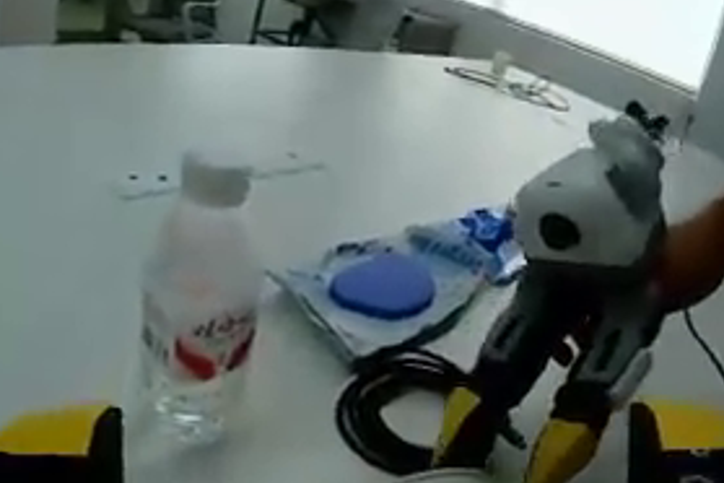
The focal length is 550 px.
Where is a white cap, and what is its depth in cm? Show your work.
Pixel: (214, 177)
Endpoints: (182, 179), (250, 179)
Apparent size = 250 − 182 = 68 px
Real size ≈ 3.0 cm
Depth = focal length × real size / apparent size = 550 × 3.0 / 68 = 24.3 cm
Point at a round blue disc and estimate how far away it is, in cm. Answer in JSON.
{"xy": [393, 286], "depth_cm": 48.3}
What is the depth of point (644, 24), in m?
2.33
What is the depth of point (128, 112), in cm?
71.6
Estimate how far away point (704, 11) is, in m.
2.12
